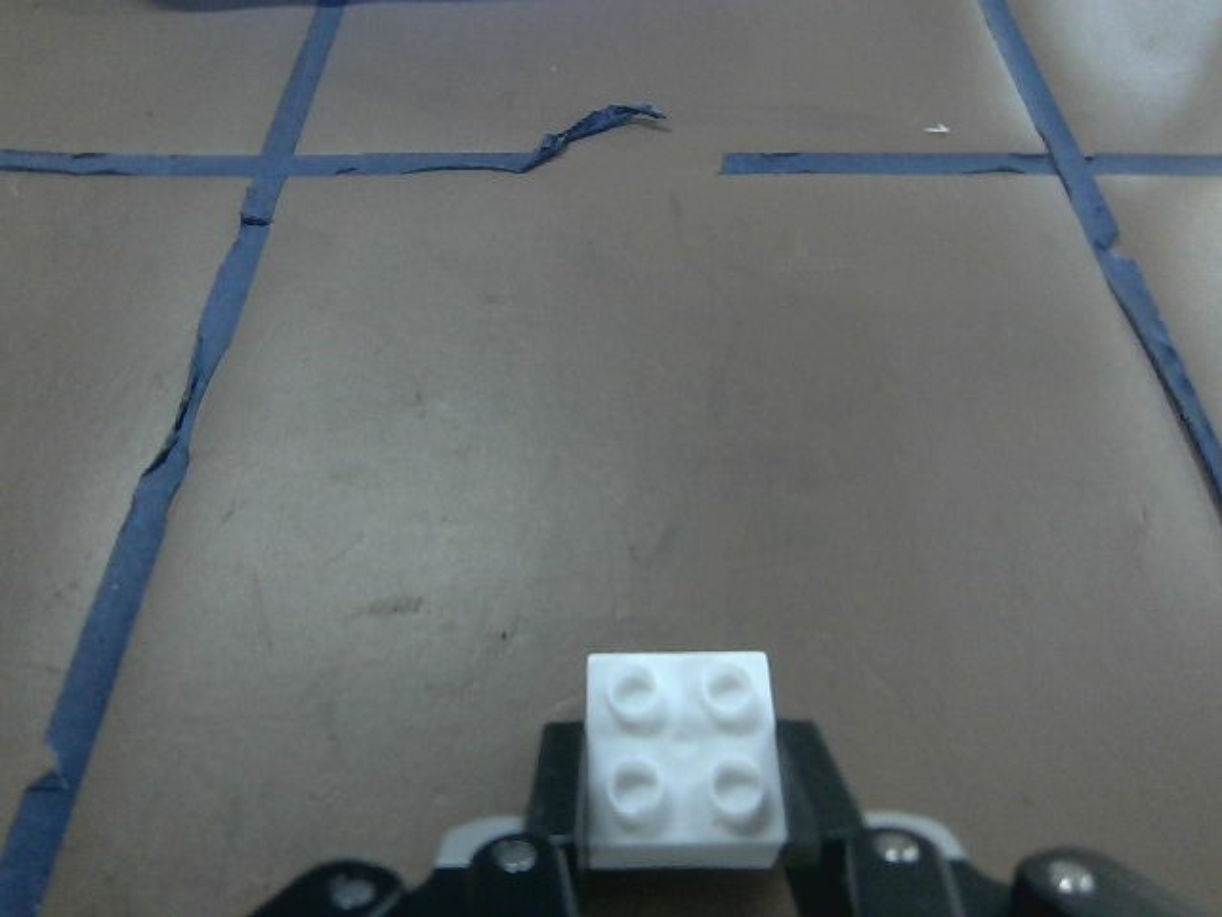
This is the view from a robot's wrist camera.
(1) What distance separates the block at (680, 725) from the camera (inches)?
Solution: 6 inches
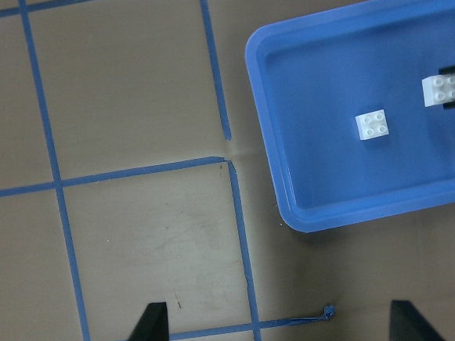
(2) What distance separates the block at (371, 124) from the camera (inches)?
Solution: 18 inches
